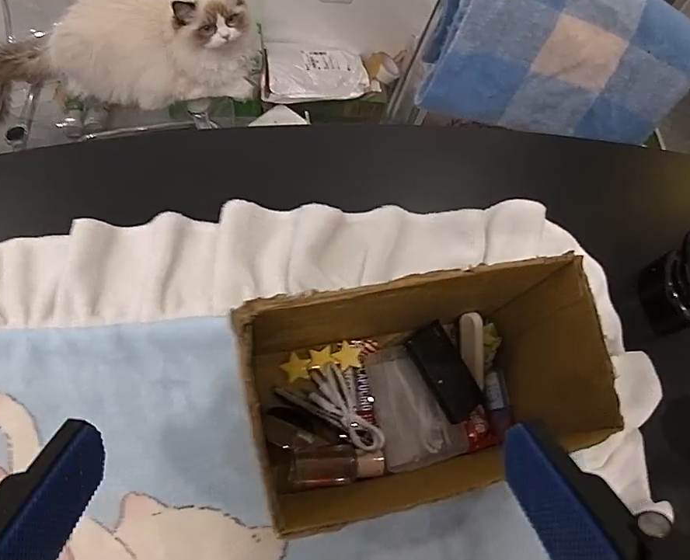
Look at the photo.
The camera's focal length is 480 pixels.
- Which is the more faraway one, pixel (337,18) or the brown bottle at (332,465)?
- Pixel (337,18).
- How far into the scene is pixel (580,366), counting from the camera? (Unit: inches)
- About 10.3in.
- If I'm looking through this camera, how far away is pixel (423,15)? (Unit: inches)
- About 46.2in.
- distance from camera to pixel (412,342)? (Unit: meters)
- About 0.312m.
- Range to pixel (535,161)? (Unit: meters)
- About 0.464m.
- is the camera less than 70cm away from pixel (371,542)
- Yes.
